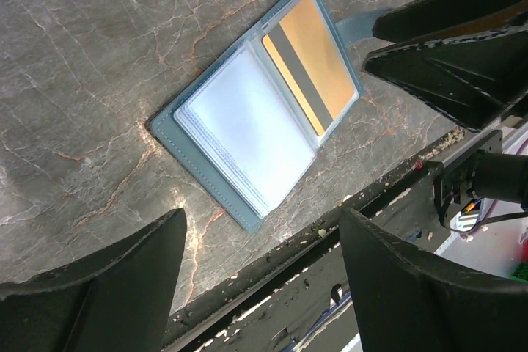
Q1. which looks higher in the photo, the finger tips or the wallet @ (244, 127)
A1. The wallet @ (244, 127).

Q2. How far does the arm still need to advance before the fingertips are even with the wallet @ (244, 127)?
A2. 69 millimeters.

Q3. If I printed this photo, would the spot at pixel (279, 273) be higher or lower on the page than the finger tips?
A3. Lower.

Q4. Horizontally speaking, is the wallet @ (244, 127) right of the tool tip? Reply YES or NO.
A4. NO.

